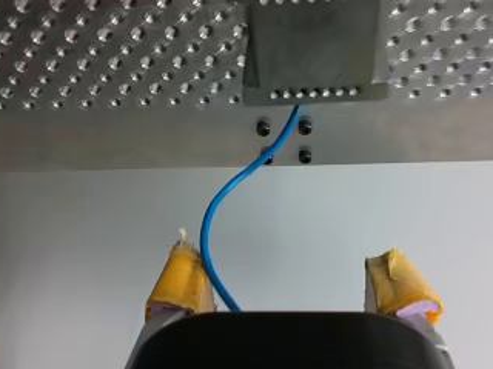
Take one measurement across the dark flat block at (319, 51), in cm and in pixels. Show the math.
Real span ≈ 7.8 cm
Edges: (247, 54), (374, 49)
Span in pixels = √((374 - 247)² + (54 - 49)²) = 127 px
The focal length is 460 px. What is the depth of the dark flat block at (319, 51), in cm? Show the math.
Depth = focal length · real span / span in pixels = 460 · 7.8 / 127 = 28.3 cm
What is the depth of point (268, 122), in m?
0.331
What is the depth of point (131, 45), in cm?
28.3
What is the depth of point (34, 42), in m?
0.281
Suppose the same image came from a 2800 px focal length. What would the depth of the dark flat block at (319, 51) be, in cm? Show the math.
Depth = focal length · real span / span in pixels = 2800 · 7.8 / 127 = 172.0 cm
